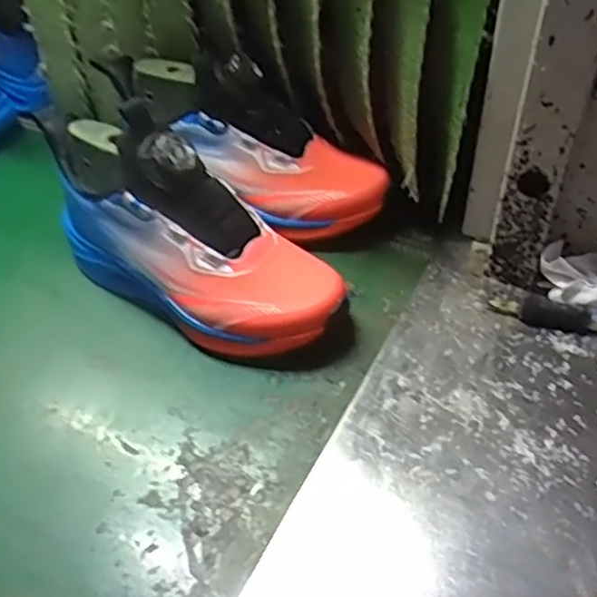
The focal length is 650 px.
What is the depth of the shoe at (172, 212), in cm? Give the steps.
Opposite edges: (34, 119), (298, 348)
Actual size across the line of sight ≈ 26.2 cm
Size in pixels = √((298 − 34)² + (348 − 119)²) = 349 px
Depth = focal length × actual size ÷ size in pixels = 650 × 26.2 ÷ 349 = 48.8 cm
